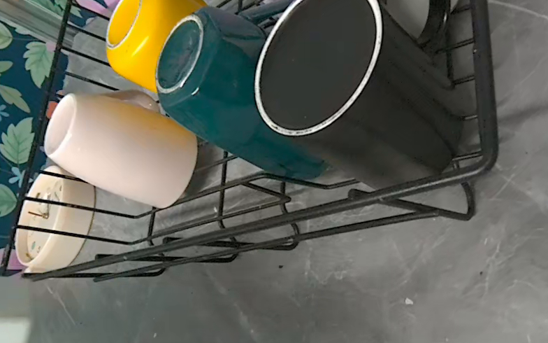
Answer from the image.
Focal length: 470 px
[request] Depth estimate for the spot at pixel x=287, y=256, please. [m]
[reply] about 0.384 m
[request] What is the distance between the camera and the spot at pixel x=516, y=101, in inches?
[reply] about 10.8 in
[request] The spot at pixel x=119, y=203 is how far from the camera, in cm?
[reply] about 61.6 cm
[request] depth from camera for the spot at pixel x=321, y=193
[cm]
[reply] about 37.5 cm
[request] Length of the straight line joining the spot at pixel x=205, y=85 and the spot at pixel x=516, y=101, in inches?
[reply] about 7.4 in
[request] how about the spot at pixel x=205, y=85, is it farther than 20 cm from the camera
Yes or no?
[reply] yes
